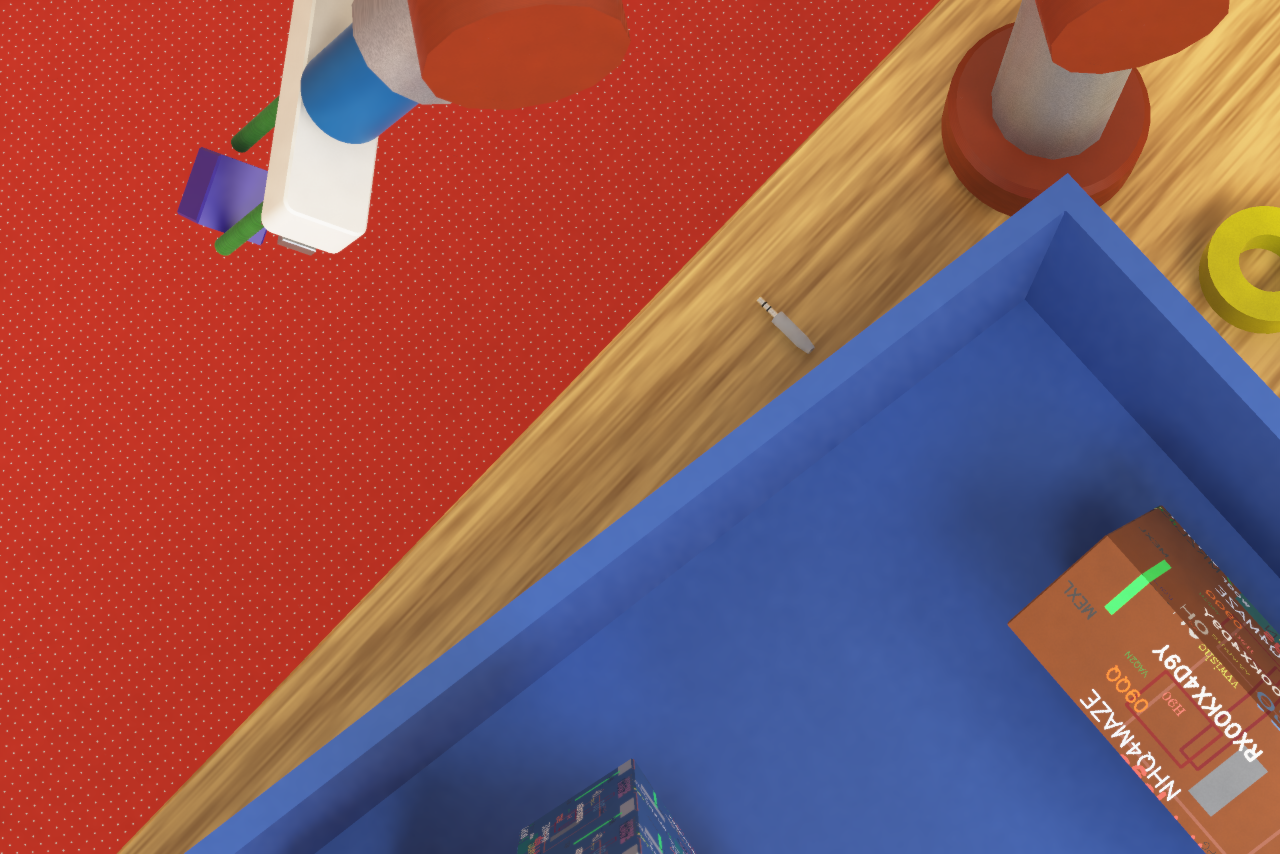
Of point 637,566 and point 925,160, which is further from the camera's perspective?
point 925,160

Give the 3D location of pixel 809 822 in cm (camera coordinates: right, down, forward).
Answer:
(8.2, 19.2, 102.5)

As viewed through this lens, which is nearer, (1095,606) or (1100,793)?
(1095,606)

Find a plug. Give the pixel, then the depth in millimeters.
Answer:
(788,328), 1098 millimeters

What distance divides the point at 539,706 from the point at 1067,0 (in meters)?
0.420

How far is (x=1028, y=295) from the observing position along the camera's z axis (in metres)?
1.099

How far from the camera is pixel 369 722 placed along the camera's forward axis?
3.032 feet

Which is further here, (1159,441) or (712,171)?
(712,171)

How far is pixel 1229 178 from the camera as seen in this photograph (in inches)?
44.46

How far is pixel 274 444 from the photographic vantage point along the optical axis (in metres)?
2.058

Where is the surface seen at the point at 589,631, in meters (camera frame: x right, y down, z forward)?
(-0.025, 0.101, 1.038)

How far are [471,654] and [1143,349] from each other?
0.358 metres

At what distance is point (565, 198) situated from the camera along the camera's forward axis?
7.001 ft

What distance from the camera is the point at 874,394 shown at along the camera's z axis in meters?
1.041

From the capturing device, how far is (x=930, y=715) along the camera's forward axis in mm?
1041

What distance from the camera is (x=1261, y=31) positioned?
3.791 ft

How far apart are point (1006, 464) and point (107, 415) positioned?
1.218 meters

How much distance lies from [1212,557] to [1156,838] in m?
0.145
